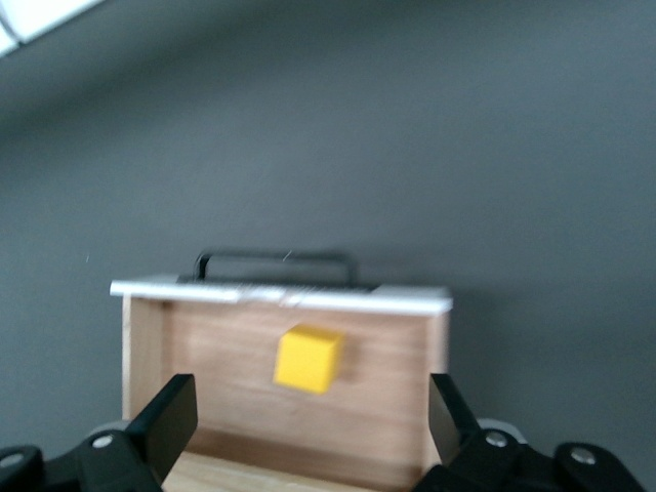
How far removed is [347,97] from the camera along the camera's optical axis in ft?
1.621

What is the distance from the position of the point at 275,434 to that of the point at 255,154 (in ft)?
1.117

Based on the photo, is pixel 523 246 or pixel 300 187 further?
pixel 300 187

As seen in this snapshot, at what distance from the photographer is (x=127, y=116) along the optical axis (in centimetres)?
55.8

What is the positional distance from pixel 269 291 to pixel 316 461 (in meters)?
0.192

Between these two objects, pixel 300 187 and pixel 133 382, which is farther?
pixel 300 187

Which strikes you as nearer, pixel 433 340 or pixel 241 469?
pixel 433 340

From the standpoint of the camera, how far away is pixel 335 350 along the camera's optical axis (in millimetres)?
387

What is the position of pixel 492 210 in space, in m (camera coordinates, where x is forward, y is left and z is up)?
(0.469, -0.192, 0.044)

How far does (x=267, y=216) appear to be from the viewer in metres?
0.526

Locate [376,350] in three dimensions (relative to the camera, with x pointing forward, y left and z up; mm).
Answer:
(395, -46, -102)

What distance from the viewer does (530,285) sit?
466mm

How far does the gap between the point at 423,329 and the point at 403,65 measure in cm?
31.5

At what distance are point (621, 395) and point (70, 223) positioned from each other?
2.516 ft

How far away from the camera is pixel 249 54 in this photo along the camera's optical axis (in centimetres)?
51.6

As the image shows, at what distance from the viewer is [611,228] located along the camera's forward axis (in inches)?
17.52

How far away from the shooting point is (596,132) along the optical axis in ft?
1.449

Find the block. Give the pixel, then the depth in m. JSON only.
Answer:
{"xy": [308, 359], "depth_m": 0.378}
